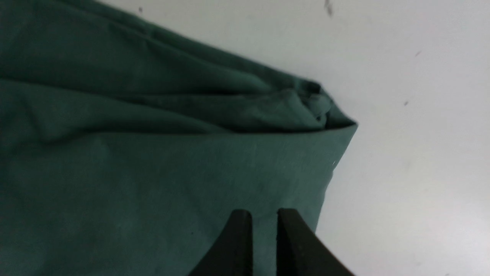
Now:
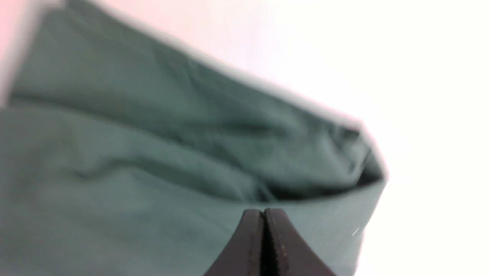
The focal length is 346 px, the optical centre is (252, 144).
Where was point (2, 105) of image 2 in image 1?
out of view
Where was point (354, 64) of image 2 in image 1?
out of view
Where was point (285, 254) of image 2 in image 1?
on the gripper
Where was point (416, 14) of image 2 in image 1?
out of view
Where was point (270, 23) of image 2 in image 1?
out of view
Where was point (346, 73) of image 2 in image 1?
out of view
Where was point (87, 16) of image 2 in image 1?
out of view
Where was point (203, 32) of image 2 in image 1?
out of view
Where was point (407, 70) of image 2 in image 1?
out of view
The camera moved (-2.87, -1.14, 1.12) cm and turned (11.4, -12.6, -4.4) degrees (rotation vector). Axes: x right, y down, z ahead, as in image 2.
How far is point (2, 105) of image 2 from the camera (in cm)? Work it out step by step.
Same point in image 1: out of view, so can't triangulate
Depth by eye ≈ 32.5 cm
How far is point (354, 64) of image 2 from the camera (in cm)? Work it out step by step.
Same point in image 1: out of view, so can't triangulate
Depth by eye ≈ 29.8 cm
